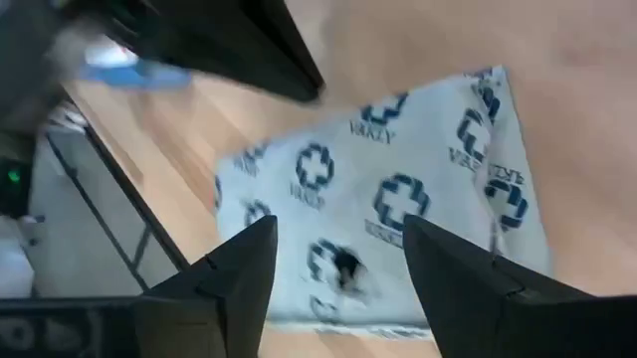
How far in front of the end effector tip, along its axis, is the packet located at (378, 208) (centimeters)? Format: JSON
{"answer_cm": 6.5}
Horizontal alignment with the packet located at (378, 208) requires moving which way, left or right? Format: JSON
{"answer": "right"}
